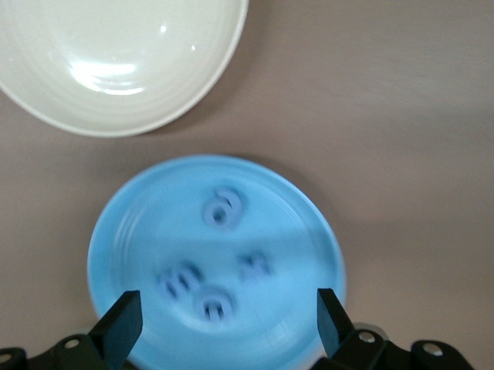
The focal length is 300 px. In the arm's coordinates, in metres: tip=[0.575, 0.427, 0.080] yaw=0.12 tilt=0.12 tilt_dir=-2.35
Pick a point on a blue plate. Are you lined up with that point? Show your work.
Blue plate: at (225, 248)
Going straight down, the gripper lands at: (243, 241)
Error right in the image ≈ -0.014 m
Error up in the image ≈ -0.006 m
Image right, in the arm's axes = (cos(yaw), sin(yaw)) = (cos(0.12), sin(0.12)) = (0.993, 0.120)
Image up, in the arm's axes = (-sin(yaw), cos(yaw)) = (-0.120, 0.993)
Move = error right · image right + error up · image up = -0.014 · (0.993, 0.120) + (-0.006) · (-0.120, 0.993) = (-0.013, -0.008) m
New position = tip + move = (0.575, 0.427) + (-0.013, -0.008) = (0.562, 0.419) m
Length of the move = √((-0.013)² + (-0.008)²) = 0.015 m
Lined up (within 0.02 m)? 0.015 < 0.02, so yes
